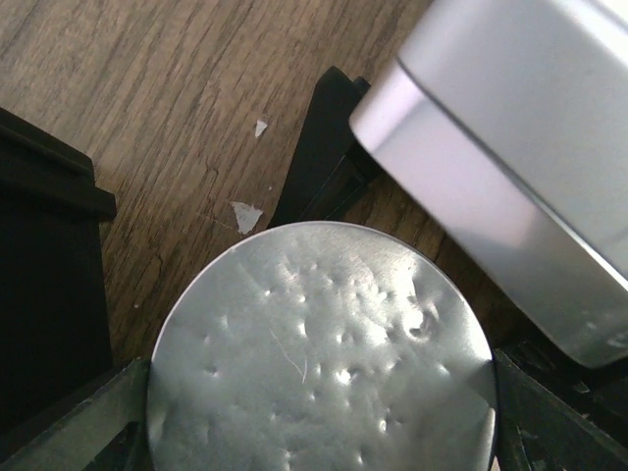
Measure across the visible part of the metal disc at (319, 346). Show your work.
Physical span ~ 7.9 cm
Endpoints: (156, 346), (489, 346)
Span in the image = 489 - 156 = 333 px
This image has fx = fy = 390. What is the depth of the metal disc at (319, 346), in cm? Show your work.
Distance from the camera = focal length * physical span / span in the image = 390 * 7.9 / 333 = 9.3 cm
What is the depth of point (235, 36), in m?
0.178
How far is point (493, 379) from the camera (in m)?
0.089
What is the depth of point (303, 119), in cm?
17.0
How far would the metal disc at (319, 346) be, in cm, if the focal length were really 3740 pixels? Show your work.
Distance from the camera = focal length * physical span / span in the image = 3740 * 7.9 / 333 = 88.7 cm
